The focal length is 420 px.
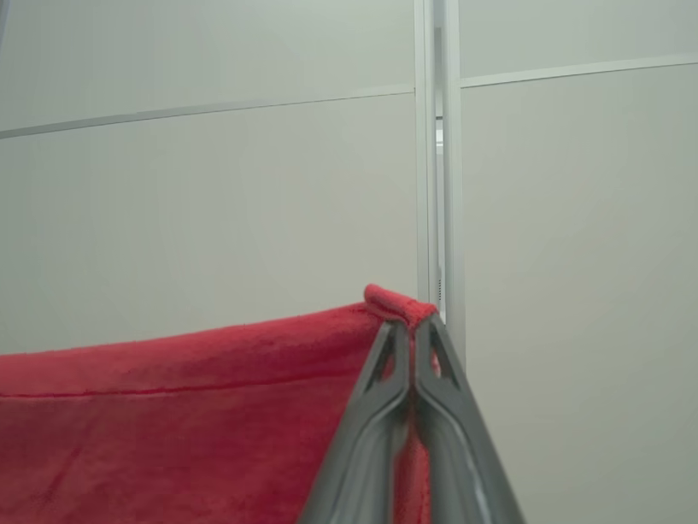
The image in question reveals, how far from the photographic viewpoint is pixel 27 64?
1.162m

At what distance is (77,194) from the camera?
40.61 inches

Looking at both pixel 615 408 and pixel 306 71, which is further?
pixel 306 71

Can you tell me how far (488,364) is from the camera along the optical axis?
0.661 meters

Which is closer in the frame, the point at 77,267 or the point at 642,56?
the point at 642,56

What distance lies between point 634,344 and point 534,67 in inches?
20.32

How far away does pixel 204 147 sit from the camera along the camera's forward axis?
3.096 feet

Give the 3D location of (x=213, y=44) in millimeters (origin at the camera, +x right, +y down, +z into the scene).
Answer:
(-298, -481, 1003)

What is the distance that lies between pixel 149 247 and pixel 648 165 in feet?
3.127

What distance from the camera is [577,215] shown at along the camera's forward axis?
0.663 m

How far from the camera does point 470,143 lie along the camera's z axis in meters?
0.758

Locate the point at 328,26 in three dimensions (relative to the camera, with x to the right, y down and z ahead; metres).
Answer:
(-0.041, -0.490, 0.911)

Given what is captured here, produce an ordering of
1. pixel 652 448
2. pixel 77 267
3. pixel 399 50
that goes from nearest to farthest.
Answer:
pixel 652 448, pixel 399 50, pixel 77 267

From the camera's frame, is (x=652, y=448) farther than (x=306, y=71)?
No

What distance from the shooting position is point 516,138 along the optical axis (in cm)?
73.0

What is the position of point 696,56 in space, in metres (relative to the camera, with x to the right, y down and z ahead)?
(0.587, -0.353, 0.647)

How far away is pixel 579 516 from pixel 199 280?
30.74 inches

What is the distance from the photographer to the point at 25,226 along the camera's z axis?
3.509ft

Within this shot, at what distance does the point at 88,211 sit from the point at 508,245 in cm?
89.9

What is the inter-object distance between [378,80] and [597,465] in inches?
30.58

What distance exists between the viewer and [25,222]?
1071 mm

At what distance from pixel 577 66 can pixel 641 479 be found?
0.692 meters

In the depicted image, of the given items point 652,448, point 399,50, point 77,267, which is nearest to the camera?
point 652,448
